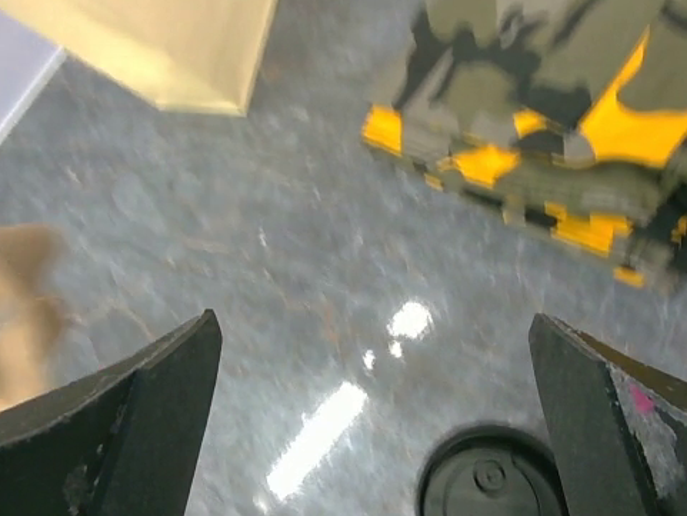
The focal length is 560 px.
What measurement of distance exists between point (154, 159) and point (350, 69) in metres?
0.218

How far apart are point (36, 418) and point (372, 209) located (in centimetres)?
38.7

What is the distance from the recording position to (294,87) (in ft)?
1.703

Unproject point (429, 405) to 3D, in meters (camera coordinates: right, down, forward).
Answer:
(0.064, 0.109, 0.411)

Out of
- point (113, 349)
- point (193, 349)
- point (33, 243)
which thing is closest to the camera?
point (193, 349)

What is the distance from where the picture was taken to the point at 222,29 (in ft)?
1.595

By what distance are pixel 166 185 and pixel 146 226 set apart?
45 millimetres

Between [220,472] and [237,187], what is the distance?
24.6cm

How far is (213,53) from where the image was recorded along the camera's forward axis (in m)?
0.483

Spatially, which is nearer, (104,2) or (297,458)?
(104,2)

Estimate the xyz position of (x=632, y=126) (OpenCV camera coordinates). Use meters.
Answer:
(0.189, -0.086, 0.351)

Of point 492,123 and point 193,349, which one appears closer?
point 193,349

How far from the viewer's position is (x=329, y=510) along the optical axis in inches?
16.69

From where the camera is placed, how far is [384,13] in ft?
1.630

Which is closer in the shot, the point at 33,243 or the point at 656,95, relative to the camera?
the point at 33,243

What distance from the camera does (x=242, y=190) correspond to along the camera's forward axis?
0.518 m

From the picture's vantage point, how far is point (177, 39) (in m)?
0.444

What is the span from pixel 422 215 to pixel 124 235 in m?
0.301

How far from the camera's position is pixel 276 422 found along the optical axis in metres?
0.456

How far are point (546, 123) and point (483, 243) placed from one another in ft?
0.324

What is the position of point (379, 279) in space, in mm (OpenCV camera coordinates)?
(29, 17, 447)

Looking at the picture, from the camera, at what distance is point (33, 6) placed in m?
0.414

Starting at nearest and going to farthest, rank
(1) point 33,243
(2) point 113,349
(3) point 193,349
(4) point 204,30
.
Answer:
(3) point 193,349 < (1) point 33,243 < (4) point 204,30 < (2) point 113,349
